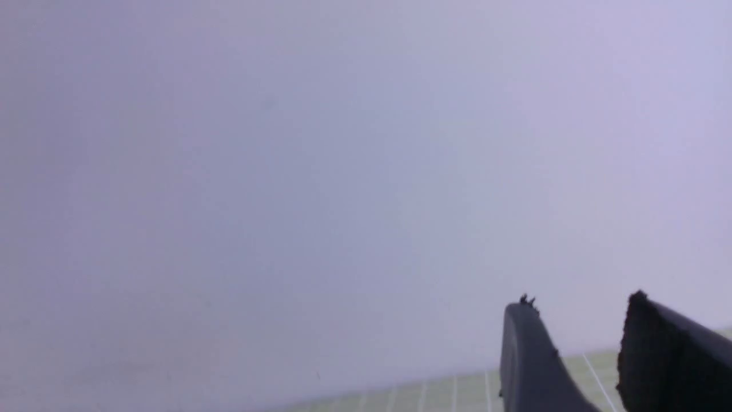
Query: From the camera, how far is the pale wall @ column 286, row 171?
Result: 53.3 cm
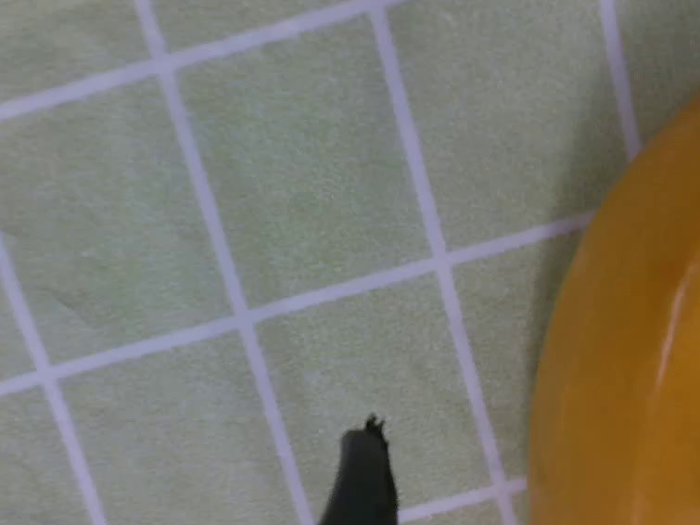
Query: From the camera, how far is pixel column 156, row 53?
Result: 14.9 cm
